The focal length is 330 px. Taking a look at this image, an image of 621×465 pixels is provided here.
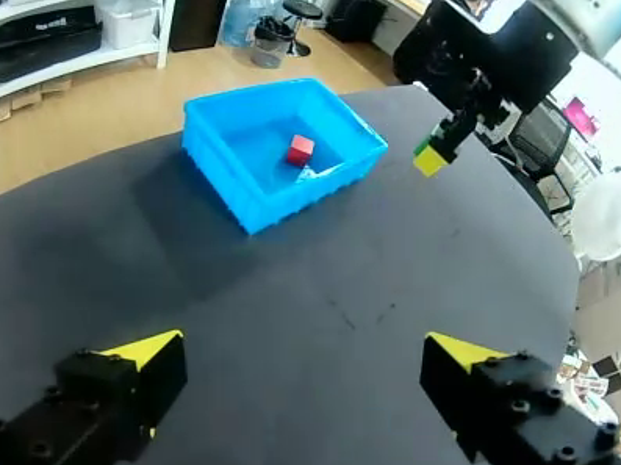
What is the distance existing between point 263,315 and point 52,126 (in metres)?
1.481

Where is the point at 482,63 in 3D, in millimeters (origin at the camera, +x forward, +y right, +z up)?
(198, 130, 124)

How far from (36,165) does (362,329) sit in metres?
1.391

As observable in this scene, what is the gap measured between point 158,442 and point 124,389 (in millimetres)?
218

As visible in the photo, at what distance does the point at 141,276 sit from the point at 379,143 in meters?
0.343

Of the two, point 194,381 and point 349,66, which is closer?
point 194,381

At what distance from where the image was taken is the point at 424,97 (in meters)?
0.786

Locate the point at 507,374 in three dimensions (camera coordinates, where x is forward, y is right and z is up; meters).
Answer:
(0.066, 0.049, -0.036)

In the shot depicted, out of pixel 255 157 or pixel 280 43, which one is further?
pixel 280 43

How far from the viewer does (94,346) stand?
0.774 feet

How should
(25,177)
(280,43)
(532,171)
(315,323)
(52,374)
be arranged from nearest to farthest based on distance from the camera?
(52,374), (315,323), (25,177), (532,171), (280,43)

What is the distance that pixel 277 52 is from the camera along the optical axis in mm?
1850

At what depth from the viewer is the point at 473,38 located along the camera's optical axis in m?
0.192

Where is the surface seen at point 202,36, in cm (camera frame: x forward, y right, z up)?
(171.2, -67.1, 121.4)

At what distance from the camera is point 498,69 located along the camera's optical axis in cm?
19.4

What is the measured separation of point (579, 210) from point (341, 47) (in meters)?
2.313

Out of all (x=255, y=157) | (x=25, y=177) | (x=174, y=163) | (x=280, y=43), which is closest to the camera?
(x=174, y=163)

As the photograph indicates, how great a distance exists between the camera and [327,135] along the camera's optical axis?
494 mm

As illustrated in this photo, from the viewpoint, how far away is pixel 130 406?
6.6cm

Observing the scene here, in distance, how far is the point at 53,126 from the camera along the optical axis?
110.6 cm

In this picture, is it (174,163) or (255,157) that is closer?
(174,163)

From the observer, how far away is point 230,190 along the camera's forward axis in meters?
0.348

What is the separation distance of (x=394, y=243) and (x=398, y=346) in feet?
0.478
